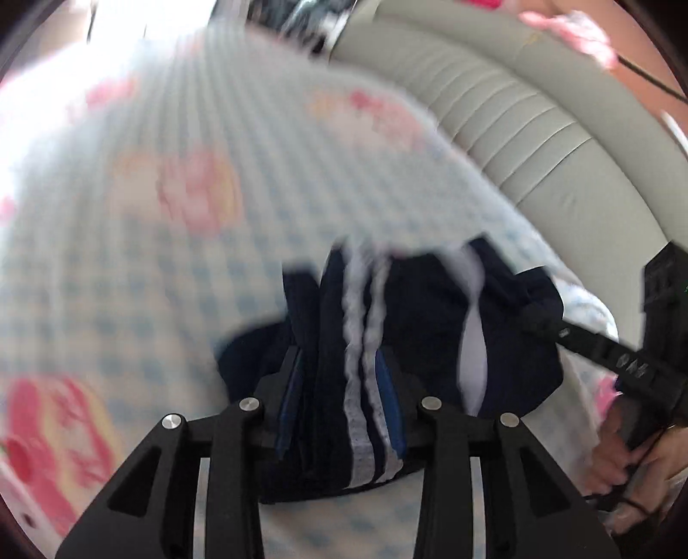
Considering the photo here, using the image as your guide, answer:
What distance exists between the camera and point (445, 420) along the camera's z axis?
0.066 m

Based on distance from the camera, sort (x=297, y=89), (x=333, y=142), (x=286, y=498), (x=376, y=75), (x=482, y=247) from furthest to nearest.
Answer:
1. (x=376, y=75)
2. (x=297, y=89)
3. (x=333, y=142)
4. (x=482, y=247)
5. (x=286, y=498)

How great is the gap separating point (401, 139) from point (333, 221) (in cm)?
20.8

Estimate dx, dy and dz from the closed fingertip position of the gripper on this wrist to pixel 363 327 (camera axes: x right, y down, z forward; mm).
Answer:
(14, -13, 9)

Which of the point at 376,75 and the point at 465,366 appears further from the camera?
the point at 376,75

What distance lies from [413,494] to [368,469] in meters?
0.060

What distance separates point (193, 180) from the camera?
0.717ft

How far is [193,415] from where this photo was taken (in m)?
0.123

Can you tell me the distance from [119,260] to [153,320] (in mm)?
60

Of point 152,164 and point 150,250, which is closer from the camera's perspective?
point 150,250

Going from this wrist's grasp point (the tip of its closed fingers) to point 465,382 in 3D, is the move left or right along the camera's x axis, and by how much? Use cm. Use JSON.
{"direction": "right", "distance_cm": 7.7}

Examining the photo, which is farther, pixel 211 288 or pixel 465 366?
pixel 211 288

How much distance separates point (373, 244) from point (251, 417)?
19.0 centimetres

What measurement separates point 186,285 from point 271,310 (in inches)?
2.57

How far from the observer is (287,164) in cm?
26.2

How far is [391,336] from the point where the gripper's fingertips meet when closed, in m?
0.033

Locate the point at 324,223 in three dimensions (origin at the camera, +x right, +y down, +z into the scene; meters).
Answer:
(-0.013, -0.056, 0.235)

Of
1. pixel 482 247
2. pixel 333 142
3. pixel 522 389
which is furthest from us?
pixel 333 142

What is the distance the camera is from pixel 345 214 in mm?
244

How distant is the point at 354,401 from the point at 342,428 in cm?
1.4

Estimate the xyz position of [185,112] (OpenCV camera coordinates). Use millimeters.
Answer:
(-217, -247, 270)

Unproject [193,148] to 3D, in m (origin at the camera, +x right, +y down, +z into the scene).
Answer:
(-0.164, -0.155, 0.239)

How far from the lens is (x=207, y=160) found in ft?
0.782

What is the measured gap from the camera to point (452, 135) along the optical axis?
48.2cm

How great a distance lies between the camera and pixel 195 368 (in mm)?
140

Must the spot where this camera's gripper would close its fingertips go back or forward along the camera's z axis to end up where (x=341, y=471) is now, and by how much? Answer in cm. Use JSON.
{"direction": "back", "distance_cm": 3.2}

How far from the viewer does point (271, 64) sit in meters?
0.397
